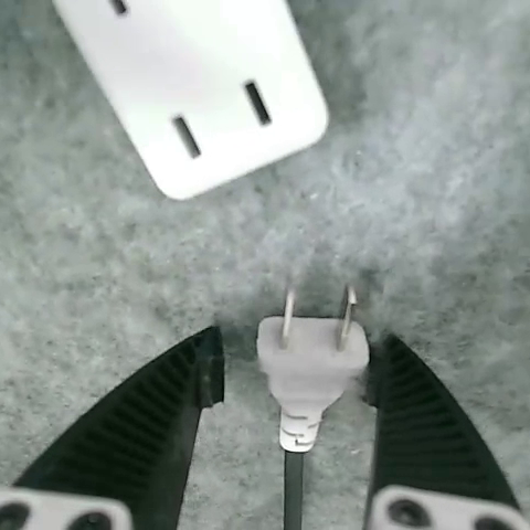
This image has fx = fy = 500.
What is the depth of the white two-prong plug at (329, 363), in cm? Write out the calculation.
Actual size ≈ 2.3 cm
Endpoints: (267, 379), (369, 353)
Size in pixels = √((369 - 267)² + (379 - 353)²) = 105 px
Depth = focal length × actual size / size in pixels = 500 × 2.3 / 105 = 11.0 cm
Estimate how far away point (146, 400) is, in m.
0.098
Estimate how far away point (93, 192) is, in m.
0.103
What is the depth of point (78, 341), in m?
0.123
